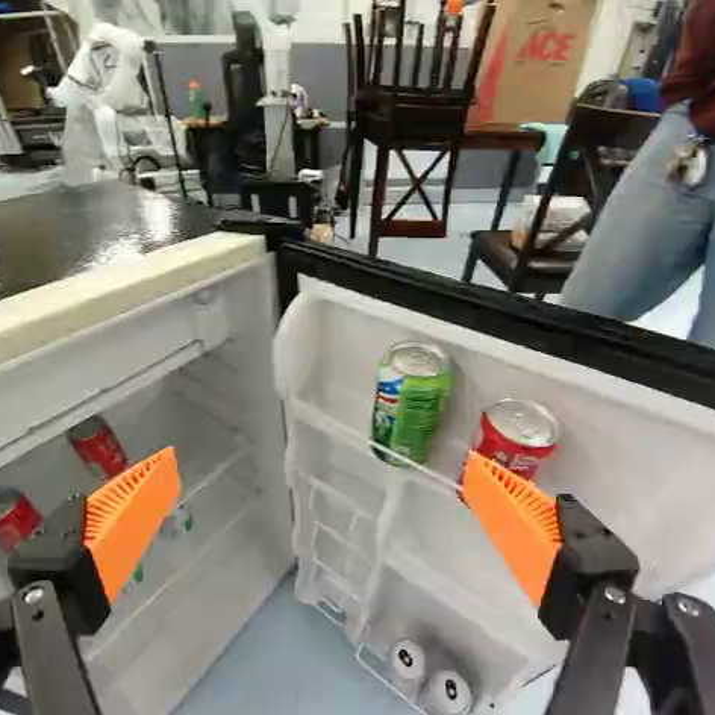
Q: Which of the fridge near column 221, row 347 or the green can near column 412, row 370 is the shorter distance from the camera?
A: The green can
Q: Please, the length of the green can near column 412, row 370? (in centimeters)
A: 10.0 cm
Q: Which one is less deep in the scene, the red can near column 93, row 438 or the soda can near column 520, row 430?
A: The soda can
